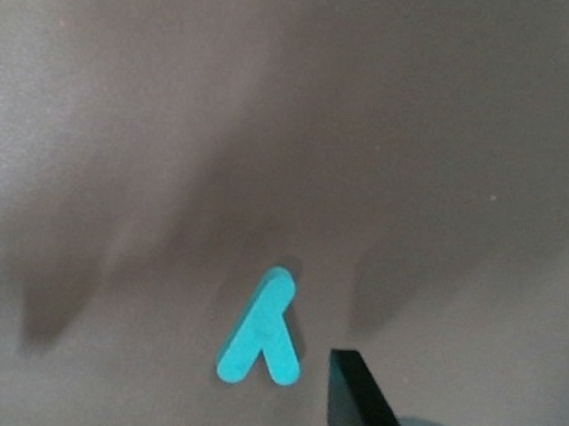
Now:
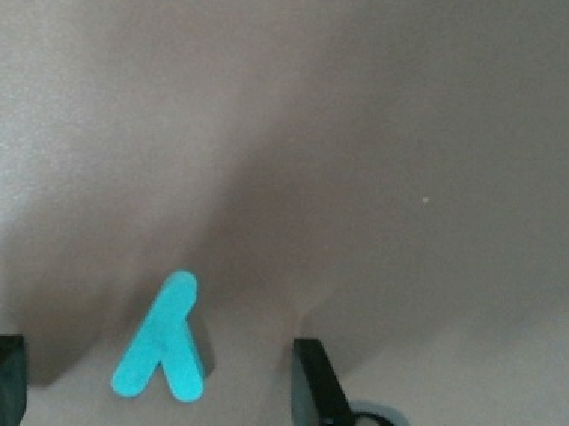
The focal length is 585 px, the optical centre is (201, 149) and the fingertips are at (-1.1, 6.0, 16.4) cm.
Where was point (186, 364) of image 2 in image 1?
[284, 352]
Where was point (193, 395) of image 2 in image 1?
[291, 379]
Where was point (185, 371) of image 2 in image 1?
[284, 358]
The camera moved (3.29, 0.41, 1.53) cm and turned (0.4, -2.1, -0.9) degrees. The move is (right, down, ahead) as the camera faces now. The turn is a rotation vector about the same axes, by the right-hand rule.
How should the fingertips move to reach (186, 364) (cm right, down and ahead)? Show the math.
In image 1: (284, 352)
Lens distortion: small
Without the rotation = (284, 352) rotated by (-0.4, 2.1, 0.9) degrees = (303, 359)
Disparity in x = 303 - 186 = 117 px
Pixels from centre = 303 - 201 = 102 px
Depth = (focal length · move right - pixels from centre · move ahead) / disparity = (585 · 3.29 - 102 · 1.53) / 117 = (1924.65 - 156.06) / 117 = 1768.59 / 117 = 15.1 cm
Right of the camera = (x - centre x) · depth / focal length = (186 - 201) · 15.1 / 585 = -0.4 cm
Down from the camera = (y - centre y) · depth / focal length = (364 - 149) · 15.1 / 585 = 5.5 cm
Offset = (right, down, depth) - fingertips = (-0.4, 5.5, 15.1) - (-1.1, 6.0, 16.4) = (0.7, -0.5, -1.3) cm
Is that point where the fingertips would close? yes
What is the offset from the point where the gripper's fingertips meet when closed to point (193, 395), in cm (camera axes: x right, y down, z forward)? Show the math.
In image 1: (291, 379)
Lens distortion: small
Without the rotation = (291, 379) rotated by (-0.4, 2.1, 0.9) degrees = (310, 387)
Disparity in x = 310 - 193 = 117 px
Pixels from centre = 310 - 201 = 109 px
Depth = (focal length · move right - pixels from centre · move ahead) / disparity = (585 · 3.29 - 109 · 1.53) / 117 = (1924.65 - 166.77) / 117 = 1757.88 / 117 = 15.0 cm
Right of the camera = (x - centre x) · depth / focal length = (193 - 201) · 15.0 / 585 = -0.2 cm
Down from the camera = (y - centre y) · depth / focal length = (395 - 149) · 15.0 / 585 = 6.3 cm
Offset = (right, down, depth) - fingertips = (-0.2, 6.3, 15.0) - (-1.1, 6.0, 16.4) = (0.9, 0.3, -1.4) cm
Is that point where the fingertips would close? yes
